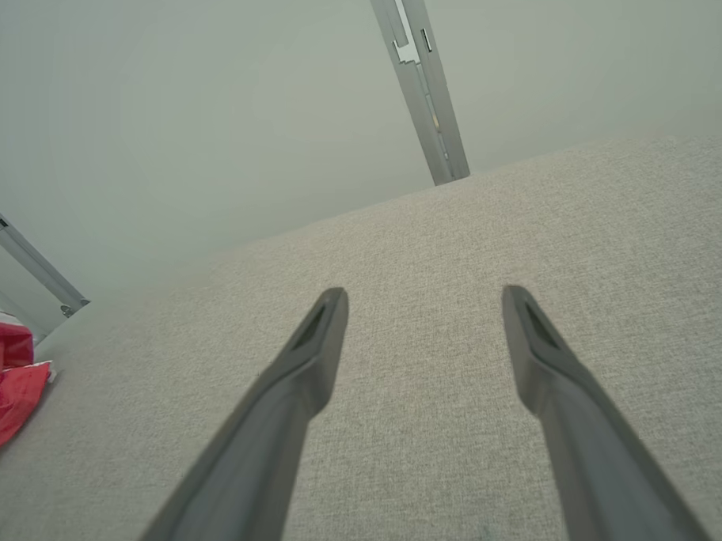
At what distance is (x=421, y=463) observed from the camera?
19.4 centimetres

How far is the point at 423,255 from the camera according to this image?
328 mm

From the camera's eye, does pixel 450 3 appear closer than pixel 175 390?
No

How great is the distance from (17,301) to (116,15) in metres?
0.705

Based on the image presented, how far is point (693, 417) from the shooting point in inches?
6.06

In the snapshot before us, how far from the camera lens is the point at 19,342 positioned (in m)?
0.470

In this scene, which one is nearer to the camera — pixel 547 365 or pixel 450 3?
pixel 547 365

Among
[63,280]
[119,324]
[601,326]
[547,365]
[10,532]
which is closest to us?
[547,365]

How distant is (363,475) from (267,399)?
0.154 meters

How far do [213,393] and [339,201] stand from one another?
56.2 cm

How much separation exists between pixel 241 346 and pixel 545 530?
0.255 meters

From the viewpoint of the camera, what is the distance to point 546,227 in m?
0.290

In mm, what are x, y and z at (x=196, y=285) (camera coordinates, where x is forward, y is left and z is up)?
(486, 191, -17)

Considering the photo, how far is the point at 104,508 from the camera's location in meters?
0.268

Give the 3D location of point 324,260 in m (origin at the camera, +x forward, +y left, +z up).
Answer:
(0.396, 0.034, 0.010)

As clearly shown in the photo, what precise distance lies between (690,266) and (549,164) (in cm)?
21.0

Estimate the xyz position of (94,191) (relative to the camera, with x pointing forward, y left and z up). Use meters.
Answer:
(0.893, 0.564, 0.168)

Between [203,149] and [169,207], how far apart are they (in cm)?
17.3

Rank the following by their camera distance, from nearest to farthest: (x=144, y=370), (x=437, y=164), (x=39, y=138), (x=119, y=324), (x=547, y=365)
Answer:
(x=547, y=365) < (x=144, y=370) < (x=119, y=324) < (x=437, y=164) < (x=39, y=138)

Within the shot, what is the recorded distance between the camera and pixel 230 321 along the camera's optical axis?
37.5cm

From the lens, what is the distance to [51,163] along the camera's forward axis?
867mm

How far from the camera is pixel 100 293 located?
1.072 metres
